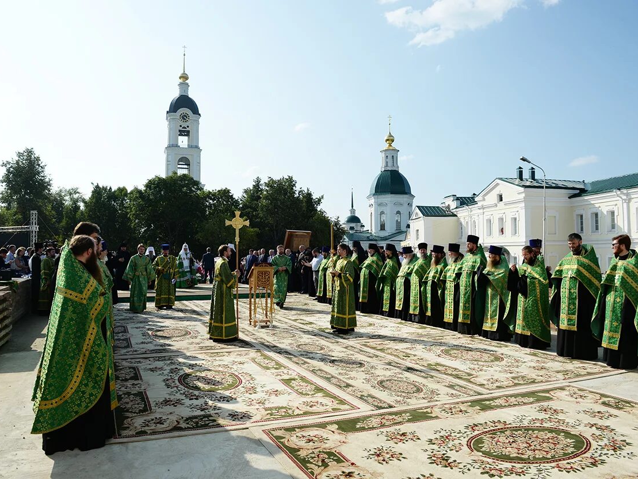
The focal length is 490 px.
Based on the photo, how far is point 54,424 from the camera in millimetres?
3675

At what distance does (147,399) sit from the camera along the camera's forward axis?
511cm

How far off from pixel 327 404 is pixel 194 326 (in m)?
6.03

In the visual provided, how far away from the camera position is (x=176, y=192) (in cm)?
4204

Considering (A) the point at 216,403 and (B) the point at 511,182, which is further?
(B) the point at 511,182

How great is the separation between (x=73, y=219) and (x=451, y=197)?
43.3 meters

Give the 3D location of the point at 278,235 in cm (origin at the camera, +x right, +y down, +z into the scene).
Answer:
(-380, -40, 4525)

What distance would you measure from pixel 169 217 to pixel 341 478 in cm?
4063

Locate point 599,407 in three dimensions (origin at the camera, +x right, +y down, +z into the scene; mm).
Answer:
(2814, 1691, 4947)

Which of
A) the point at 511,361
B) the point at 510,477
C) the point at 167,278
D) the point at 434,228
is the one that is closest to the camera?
the point at 510,477

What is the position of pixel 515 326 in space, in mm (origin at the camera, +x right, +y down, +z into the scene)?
(3511, 1546, 8765)

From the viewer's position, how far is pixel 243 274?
22038 millimetres

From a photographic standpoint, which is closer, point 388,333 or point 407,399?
point 407,399

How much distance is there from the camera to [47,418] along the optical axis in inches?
145

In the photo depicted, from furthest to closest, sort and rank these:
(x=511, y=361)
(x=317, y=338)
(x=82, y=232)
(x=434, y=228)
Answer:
(x=434, y=228) > (x=317, y=338) > (x=511, y=361) > (x=82, y=232)

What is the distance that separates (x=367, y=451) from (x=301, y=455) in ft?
1.69

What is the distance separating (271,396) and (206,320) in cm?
661

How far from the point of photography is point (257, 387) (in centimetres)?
563

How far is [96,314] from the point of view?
12.9 feet

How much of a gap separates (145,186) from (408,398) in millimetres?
40377

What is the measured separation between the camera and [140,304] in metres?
12.5

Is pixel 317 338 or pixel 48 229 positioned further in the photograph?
pixel 48 229

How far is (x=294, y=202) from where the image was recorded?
151 feet
